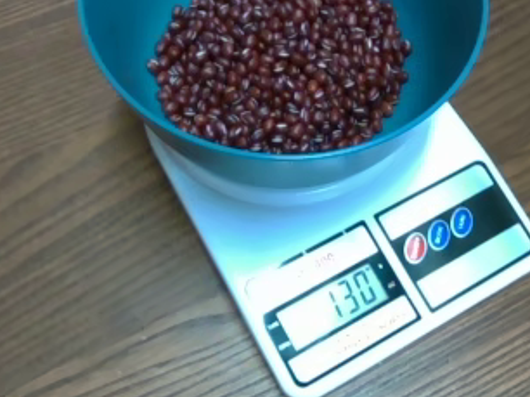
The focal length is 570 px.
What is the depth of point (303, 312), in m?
0.264
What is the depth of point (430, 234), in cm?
28.1
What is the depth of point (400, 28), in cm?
28.9
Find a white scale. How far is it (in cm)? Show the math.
Position in the image: (354, 260)
Edge pixels: (221, 272), (471, 134)
Apparent span = √((471 − 221)² + (272 − 134)²) = 286 px
Actual span ≈ 14.9 cm
Distance from the camera = focal length × actual span ÷ apparent span = 570 × 14.9 ÷ 286 = 29.7 cm
